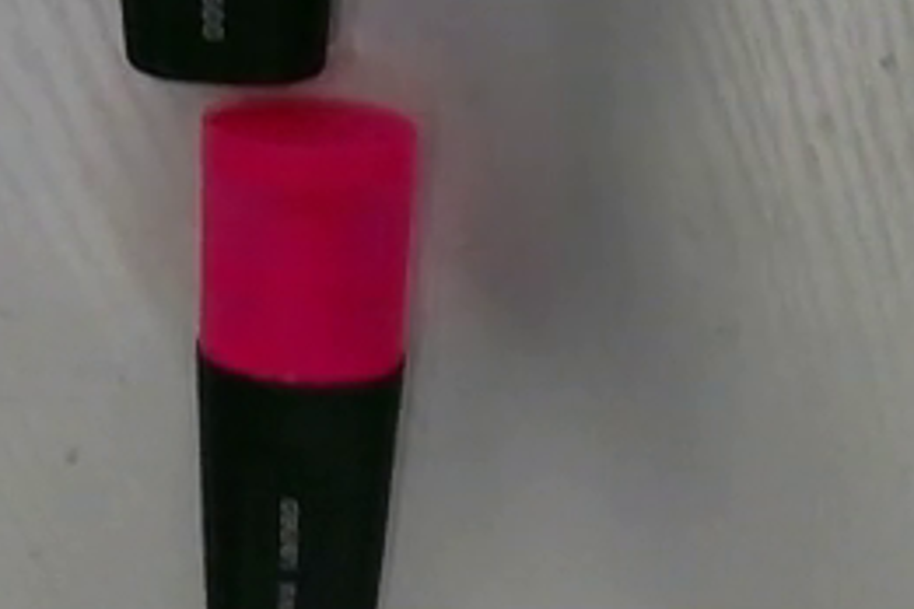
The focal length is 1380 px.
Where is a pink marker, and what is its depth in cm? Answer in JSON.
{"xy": [306, 176], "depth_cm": 16.1}
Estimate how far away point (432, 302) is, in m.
0.185
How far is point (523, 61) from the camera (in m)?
0.166
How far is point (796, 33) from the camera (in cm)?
16.2
